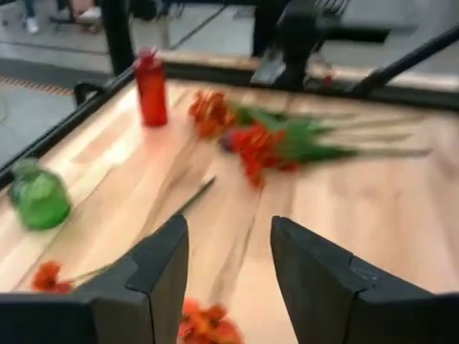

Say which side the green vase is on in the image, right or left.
left
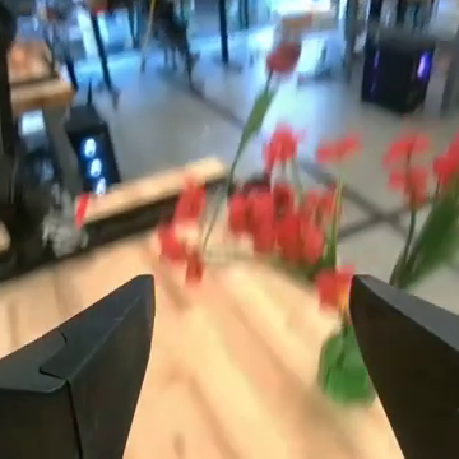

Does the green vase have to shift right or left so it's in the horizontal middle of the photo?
left
